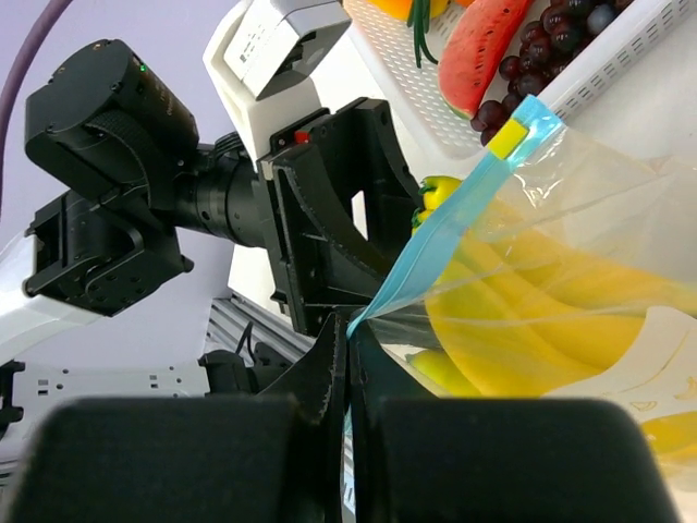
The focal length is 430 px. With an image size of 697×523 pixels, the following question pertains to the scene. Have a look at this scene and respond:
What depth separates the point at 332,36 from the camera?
0.190 meters

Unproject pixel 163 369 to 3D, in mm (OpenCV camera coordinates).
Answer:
(-221, 121, 496)

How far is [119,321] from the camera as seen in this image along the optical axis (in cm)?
76.4

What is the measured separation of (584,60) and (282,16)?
0.642 ft

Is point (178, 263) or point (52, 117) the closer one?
point (52, 117)

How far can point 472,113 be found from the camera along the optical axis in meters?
0.359

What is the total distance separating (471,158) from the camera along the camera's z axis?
0.319 m

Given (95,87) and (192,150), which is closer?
(95,87)

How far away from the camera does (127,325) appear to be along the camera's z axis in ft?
2.543

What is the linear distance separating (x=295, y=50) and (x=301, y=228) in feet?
0.247

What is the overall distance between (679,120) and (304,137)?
0.922 ft

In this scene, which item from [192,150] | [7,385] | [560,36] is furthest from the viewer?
[7,385]

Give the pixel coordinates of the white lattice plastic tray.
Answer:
(621, 55)

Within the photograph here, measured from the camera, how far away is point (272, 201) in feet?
0.644

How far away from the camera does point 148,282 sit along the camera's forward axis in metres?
0.273

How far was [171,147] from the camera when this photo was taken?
0.738 ft

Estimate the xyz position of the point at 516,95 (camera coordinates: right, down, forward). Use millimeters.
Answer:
(135, -141, 349)

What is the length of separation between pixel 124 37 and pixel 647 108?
720 mm
